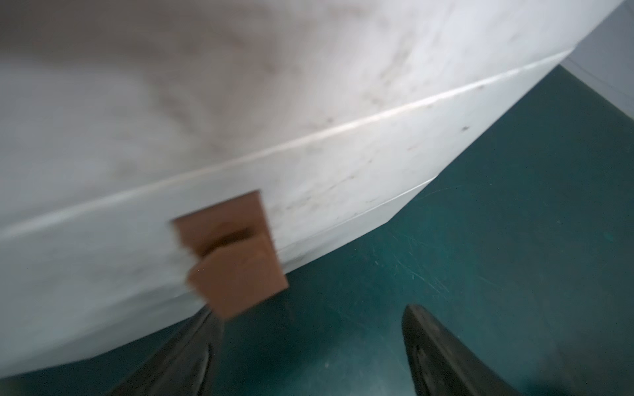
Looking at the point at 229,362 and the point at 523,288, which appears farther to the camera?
the point at 523,288

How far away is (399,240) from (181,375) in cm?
16.8

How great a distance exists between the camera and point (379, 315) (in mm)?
164

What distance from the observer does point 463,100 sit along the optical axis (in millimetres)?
62

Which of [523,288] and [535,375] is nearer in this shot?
[535,375]

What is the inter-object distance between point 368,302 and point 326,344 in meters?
0.041

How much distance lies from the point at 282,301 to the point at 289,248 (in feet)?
0.225

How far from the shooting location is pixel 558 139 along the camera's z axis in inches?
10.45

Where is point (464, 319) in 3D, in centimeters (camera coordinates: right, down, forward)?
(11.6, 9.1, 17.0)

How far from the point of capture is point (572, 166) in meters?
0.249

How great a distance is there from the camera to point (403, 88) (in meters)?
0.048

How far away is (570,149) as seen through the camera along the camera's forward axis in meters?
0.260

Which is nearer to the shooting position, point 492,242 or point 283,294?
point 283,294

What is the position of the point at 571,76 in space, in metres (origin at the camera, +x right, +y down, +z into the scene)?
(0.379, -0.159, 0.326)

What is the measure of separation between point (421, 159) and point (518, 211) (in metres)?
0.205

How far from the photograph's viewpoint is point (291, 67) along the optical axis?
0.036 meters

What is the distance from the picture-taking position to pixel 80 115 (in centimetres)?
2.9

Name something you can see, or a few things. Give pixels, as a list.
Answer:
- handle (237, 267)
